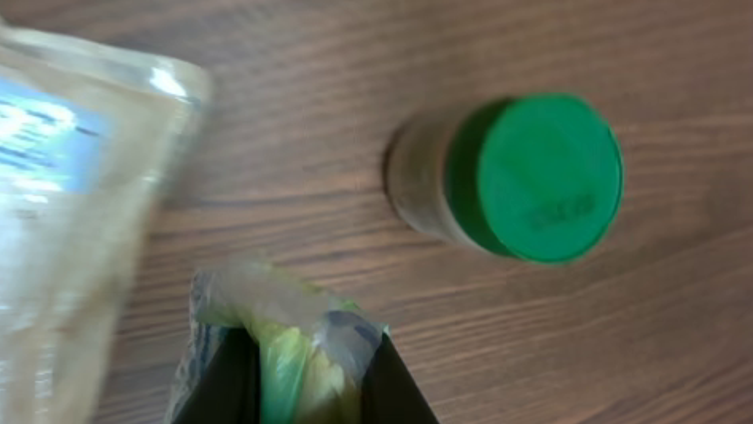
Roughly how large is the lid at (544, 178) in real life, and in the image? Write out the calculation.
Actual span ≈ 7.0 cm
Edge pixels: (444, 178), (621, 178)
Apparent span = 621 − 444 = 177 px
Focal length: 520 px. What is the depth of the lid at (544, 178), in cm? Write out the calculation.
Depth = focal length × actual span / apparent span = 520 × 7.0 / 177 = 20.6 cm
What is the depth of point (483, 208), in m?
0.188
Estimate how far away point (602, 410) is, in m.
0.306
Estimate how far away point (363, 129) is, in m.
0.266
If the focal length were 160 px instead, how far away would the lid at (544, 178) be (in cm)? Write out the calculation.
Depth = focal length × actual span / apparent span = 160 × 7.0 / 177 = 6.3 cm
